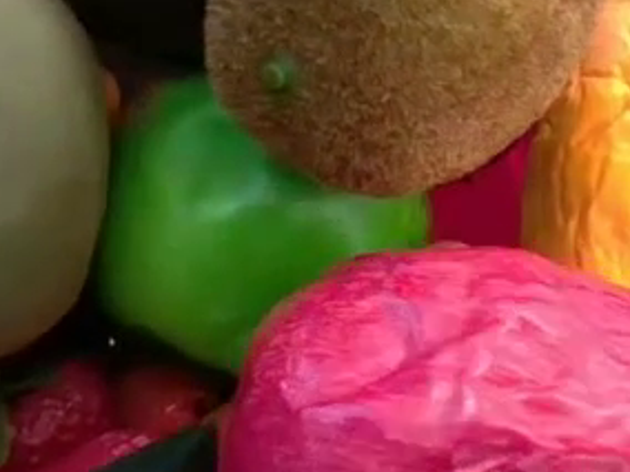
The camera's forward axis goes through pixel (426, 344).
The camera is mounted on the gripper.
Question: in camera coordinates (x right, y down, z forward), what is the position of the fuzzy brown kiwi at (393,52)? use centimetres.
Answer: [-0.4, -3.9, 10.1]

